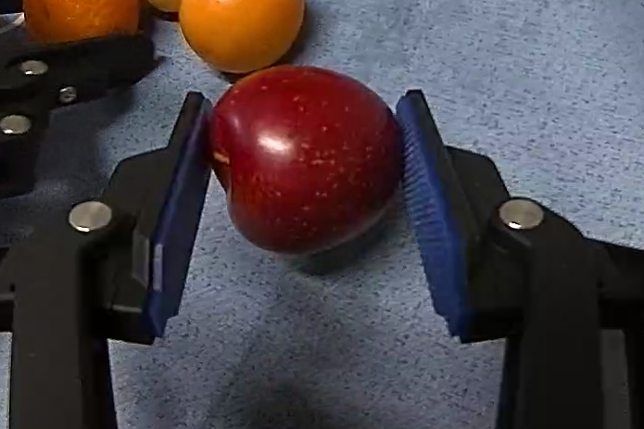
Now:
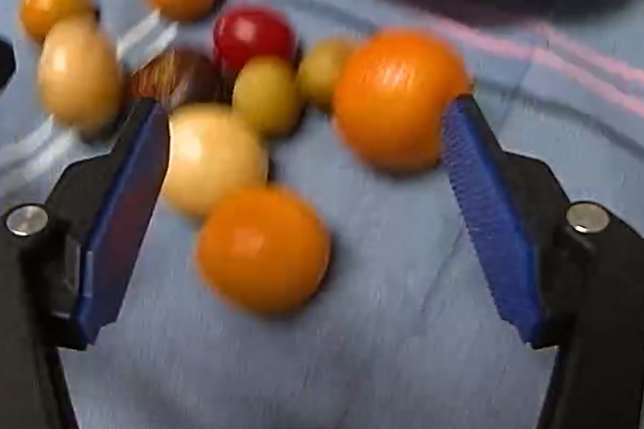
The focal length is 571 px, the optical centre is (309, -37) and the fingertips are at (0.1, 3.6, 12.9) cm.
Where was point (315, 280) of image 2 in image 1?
[293, 25]
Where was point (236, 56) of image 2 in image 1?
out of view
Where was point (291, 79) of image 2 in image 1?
out of view
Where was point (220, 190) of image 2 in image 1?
out of view
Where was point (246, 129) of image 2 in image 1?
out of view
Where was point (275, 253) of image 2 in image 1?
out of view
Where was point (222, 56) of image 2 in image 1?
out of view
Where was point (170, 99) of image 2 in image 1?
out of view
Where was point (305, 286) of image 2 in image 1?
[283, 29]
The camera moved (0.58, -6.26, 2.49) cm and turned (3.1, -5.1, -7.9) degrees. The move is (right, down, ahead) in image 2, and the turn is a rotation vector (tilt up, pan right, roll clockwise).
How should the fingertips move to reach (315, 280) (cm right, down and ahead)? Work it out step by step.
In image 1: (293, 25)
Lens distortion: too large to triangulate
Depth by eye: about 14.1 cm
Right of the camera: about 0.2 cm
Down from the camera: about 8.8 cm
From the fingertips = (right, down, depth) - fingertips = (0.2, 8.8, 14.1) - (0.1, 3.6, 12.9) = (0.1, 5.2, 1.2) cm
Between the fingers? no
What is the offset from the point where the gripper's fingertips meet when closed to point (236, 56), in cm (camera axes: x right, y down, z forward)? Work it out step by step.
In image 1: out of view, so can't triangulate
Depth by eye: about 20.9 cm
Right of the camera = (x - centre x) * depth / focal length = (236 - 309) * 20.9 / 571 = -2.7 cm
Down from the camera = (y - centre y) * depth / focal length = (56 - (-37)) * 20.9 / 571 = 3.4 cm
From the fingertips = (right, down, depth) - fingertips = (-2.7, 3.4, 20.9) - (0.1, 3.6, 12.9) = (-2.8, -0.2, 8.0) cm
Between the fingers? no
